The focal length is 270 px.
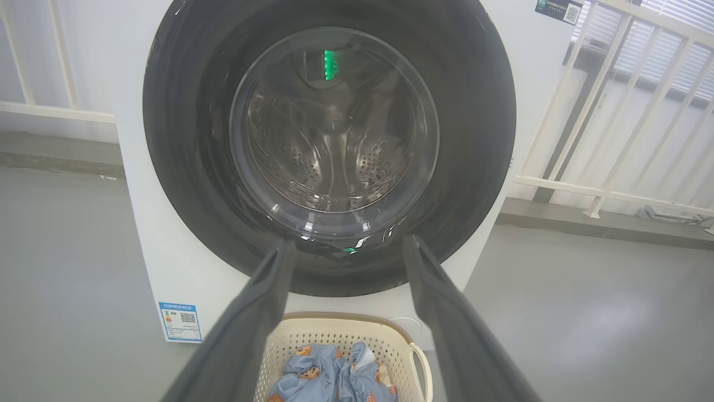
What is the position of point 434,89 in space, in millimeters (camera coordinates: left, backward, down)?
(-98, -340, -131)

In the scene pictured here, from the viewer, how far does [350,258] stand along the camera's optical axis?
439 millimetres

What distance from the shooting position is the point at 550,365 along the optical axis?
2.144 ft

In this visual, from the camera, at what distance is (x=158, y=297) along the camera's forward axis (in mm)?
484

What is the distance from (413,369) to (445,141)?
0.382 m

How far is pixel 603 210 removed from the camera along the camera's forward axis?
4.511ft

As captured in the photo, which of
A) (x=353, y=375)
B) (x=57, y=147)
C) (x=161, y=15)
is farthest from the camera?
(x=57, y=147)

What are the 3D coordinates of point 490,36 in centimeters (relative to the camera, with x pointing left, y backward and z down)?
(-14.8, -29.6, -17.4)

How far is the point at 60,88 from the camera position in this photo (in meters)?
0.954

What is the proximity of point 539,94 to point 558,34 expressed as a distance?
0.076m

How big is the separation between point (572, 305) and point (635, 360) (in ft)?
0.661

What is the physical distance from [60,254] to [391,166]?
0.917m

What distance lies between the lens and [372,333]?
0.537m

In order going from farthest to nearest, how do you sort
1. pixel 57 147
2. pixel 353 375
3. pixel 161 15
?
1. pixel 57 147
2. pixel 353 375
3. pixel 161 15

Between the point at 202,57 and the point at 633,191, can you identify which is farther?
the point at 633,191

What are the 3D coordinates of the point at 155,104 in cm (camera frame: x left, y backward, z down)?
(23.3, -31.5, -10.6)

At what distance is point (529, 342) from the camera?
70.7 centimetres

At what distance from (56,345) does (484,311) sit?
3.276ft

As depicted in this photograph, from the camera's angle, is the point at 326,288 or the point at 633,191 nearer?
the point at 326,288

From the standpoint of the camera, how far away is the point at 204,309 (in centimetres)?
50.6

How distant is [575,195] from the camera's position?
4.583ft

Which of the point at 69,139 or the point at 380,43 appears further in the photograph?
the point at 69,139

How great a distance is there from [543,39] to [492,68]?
10.8 centimetres
